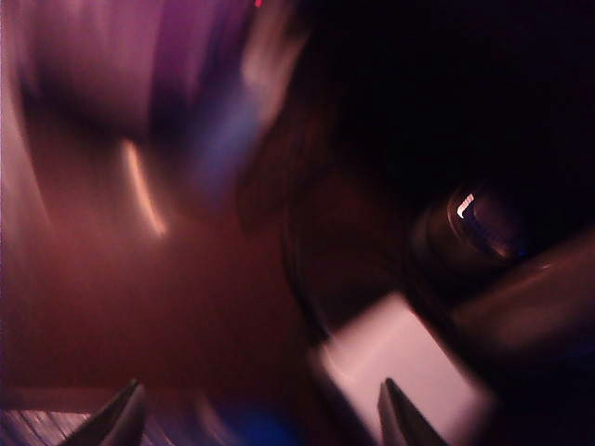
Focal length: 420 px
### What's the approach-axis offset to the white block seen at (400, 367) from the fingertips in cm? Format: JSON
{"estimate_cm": 11.5}

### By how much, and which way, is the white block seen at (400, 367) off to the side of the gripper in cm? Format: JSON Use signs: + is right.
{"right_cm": 6.7}

